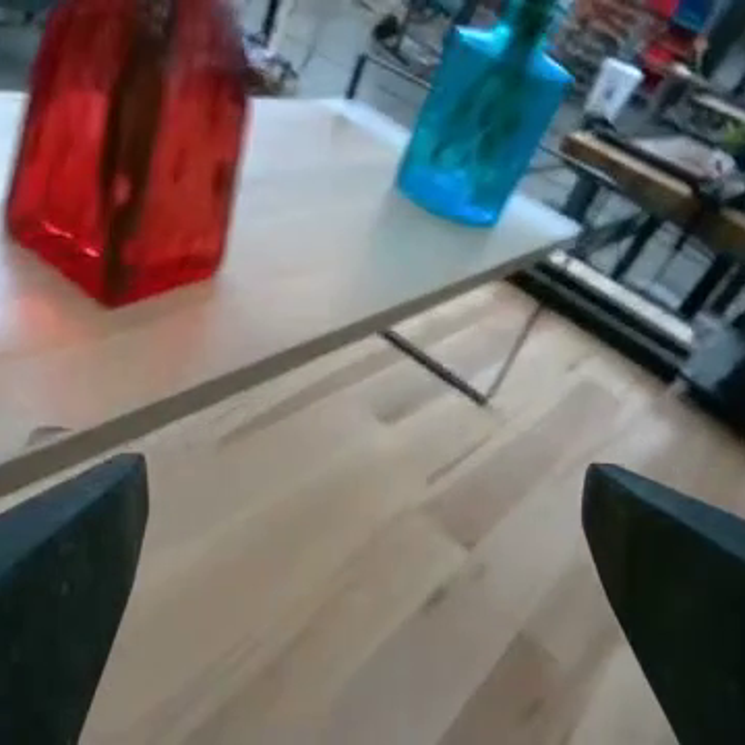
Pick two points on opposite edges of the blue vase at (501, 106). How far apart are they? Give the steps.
True span ≈ 6.4 cm
Edges: (434, 73), (546, 128)
Span in the image = √((546 - 434)² + (128 - 73)²) = 125 px
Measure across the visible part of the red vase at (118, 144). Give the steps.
True span ≈ 6.0 cm
Edges: (26, 128), (236, 165)
Span in the image = √((236 - 26)² + (165 - 128)²) = 213 px
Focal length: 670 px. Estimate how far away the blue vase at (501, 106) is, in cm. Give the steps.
Depth = focal length × true span / span in the image = 670 × 6.4 / 125 = 34.3 cm
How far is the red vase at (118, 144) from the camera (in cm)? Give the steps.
Depth = focal length × true span / span in the image = 670 × 6.0 / 213 = 18.9 cm
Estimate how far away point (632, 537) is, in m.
0.094
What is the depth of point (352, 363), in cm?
49.6
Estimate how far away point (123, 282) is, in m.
0.193
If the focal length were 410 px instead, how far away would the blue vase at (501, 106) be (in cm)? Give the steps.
Depth = focal length × true span / span in the image = 410 × 6.4 / 125 = 21.0 cm
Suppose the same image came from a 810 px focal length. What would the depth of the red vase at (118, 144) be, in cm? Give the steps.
Depth = focal length × true span / span in the image = 810 × 6.0 / 213 = 22.8 cm
